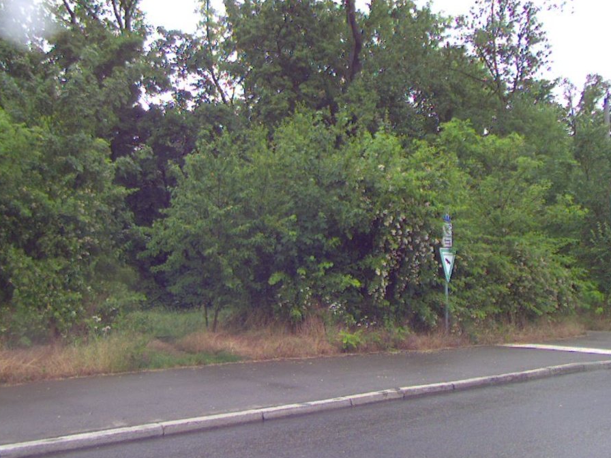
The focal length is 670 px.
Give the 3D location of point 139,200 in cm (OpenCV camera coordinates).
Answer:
(-709, -121, 2806)

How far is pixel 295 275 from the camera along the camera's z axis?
13.9 m

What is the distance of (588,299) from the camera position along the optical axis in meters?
21.8

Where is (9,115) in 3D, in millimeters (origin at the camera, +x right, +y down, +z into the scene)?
(-5537, -2053, 12067)

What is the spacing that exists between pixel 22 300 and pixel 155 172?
19405 millimetres

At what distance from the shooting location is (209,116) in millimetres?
25931

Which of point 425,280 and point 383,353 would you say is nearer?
point 383,353

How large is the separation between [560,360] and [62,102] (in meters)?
10.1

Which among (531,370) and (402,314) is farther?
(402,314)

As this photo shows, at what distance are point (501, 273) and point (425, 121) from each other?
1804cm

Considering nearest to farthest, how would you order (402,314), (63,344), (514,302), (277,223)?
(63,344) < (277,223) < (402,314) < (514,302)

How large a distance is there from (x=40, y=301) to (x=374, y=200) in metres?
6.73

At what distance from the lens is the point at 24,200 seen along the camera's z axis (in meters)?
11.6

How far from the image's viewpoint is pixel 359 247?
48.4 ft

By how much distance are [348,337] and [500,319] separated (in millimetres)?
5591

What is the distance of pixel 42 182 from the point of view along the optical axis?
1200cm

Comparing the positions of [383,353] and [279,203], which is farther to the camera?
[279,203]

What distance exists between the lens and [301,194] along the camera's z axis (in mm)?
13522

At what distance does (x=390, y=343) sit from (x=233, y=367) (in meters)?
3.66

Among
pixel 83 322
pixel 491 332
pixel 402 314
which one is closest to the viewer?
pixel 83 322

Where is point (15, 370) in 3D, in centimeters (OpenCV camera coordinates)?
(-430, 201, 947)

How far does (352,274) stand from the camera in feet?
48.1

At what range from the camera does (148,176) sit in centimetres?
2980
